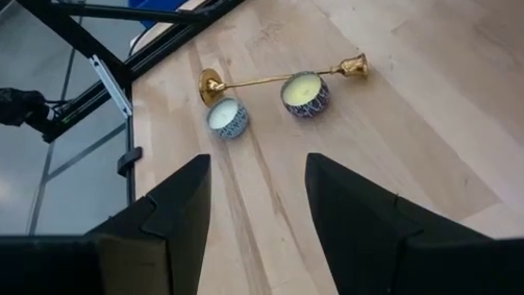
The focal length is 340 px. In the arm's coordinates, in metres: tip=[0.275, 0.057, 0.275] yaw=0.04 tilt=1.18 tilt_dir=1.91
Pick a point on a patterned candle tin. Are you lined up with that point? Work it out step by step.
Patterned candle tin: at (305, 111)
Spot straight below the gripper: below the picture
Gap right in the picture ≈ -0.060 m
Gap up in the picture ≈ 0.235 m
Picture right, in the arm's axes = (cos(yaw), sin(yaw)) = (cos(0.04), sin(0.04)) = (0.999, 0.040)
Picture up, in the arm's axes = (-sin(yaw), cos(yaw)) = (-0.040, 0.999)
Move = gap right * picture right + gap up * picture up = -0.060 * (0.999, 0.040) + 0.235 * (-0.040, 0.999) = (-0.069, 0.232) m
New position = tip + move = (0.275, 0.057) + (-0.069, 0.232) = (0.206, 0.289) m
Distance to move = sqrt((-0.069)^2 + 0.232^2) = 0.242 m
Lined up (within 0.02 m)? 0.242 >= 0.02, so no
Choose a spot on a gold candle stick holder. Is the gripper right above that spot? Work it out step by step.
Gold candle stick holder: at (352, 67)
Spot straight below the gripper: below the picture
Gap right in the picture ≈ 0.013 m
Gap up in the picture ≈ 0.273 m
Picture right, in the arm's axes = (cos(yaw), sin(yaw)) = (cos(0.04), sin(0.04)) = (0.999, 0.040)
Picture up, in the arm's axes = (-sin(yaw), cos(yaw)) = (-0.040, 0.999)
Move = gap right * picture right + gap up * picture up = 0.013 * (0.999, 0.040) + 0.273 * (-0.040, 0.999) = (0.002, 0.273) m
New position = tip + move = (0.275, 0.057) + (0.002, 0.273) = (0.277, 0.330) m
Distance to move = sqrt(0.002^2 + 0.273^2) = 0.273 m
Lined up (within 0.02 m)? 0.273 >= 0.02, so no
